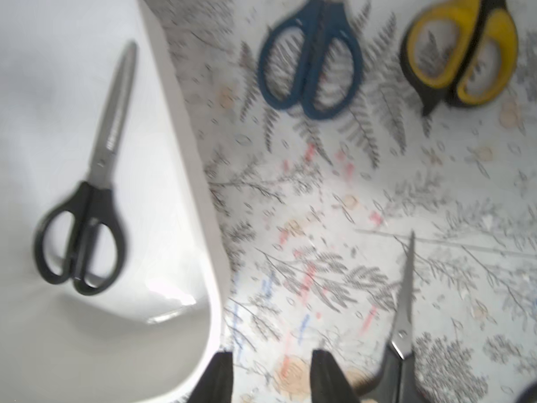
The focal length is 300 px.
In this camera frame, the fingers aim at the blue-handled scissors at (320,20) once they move up.
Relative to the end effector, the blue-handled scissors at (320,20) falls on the right.
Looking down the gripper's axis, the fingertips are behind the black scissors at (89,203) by 5.0 inches.
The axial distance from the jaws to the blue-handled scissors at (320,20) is 6.1 inches.
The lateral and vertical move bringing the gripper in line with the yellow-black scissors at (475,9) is 4.7 inches to the right and 4.1 inches up.
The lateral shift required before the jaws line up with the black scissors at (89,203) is 5.3 inches to the left.
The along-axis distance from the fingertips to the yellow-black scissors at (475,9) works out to 5.5 inches.
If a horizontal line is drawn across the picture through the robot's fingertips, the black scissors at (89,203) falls above it.
